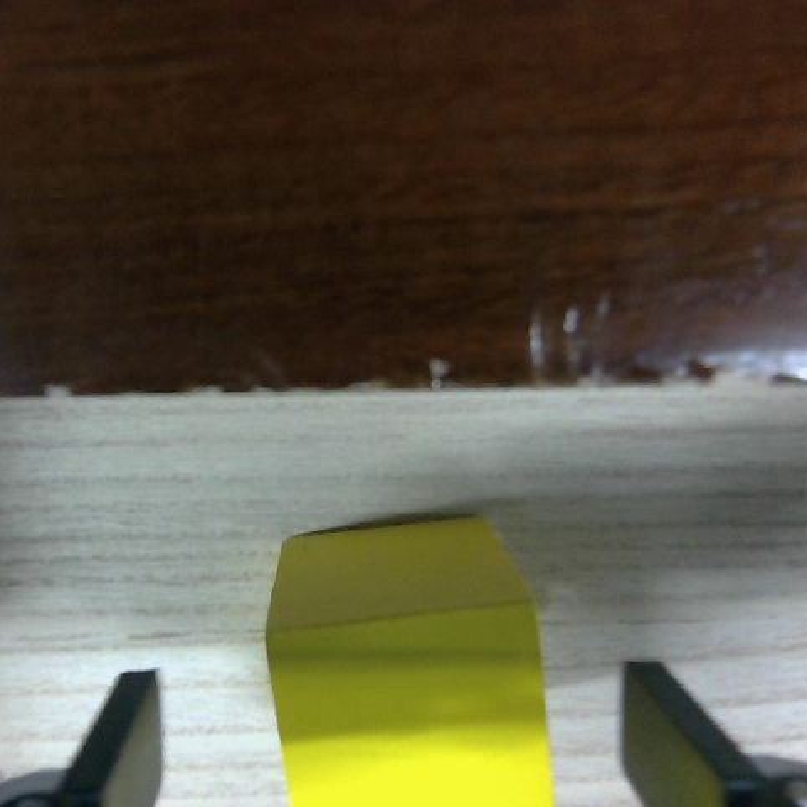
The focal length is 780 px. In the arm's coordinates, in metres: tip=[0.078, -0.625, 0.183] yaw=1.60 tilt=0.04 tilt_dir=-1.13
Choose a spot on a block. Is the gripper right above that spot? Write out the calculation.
Block: at (406, 675)
Spot straight below the gripper: (385, 685)
Offset right in the picture ≈ 0.002 m
Offset up in the picture ≈ 0.016 m
Picture right, in the arm's axes = (cos(yaw), sin(yaw)) = (cos(1.60), sin(1.60)) = (-0.029, 1.000)
Picture up, in the arm's axes = (-sin(yaw), cos(yaw)) = (-1.000, -0.029)
Move = offset right × picture right + offset up × picture up = 0.002 × (-0.029, 1.000) + 0.016 × (-1.000, -0.029) = (-0.016, 0.002) m
Target = tip + move = (0.078, -0.625) + (-0.016, 0.002) = (0.062, -0.623) m
Distance to move = √((-0.016)² + 0.002²) = 0.016 m
Lined up (within 0.02 m)? 0.016 < 0.02, so yes
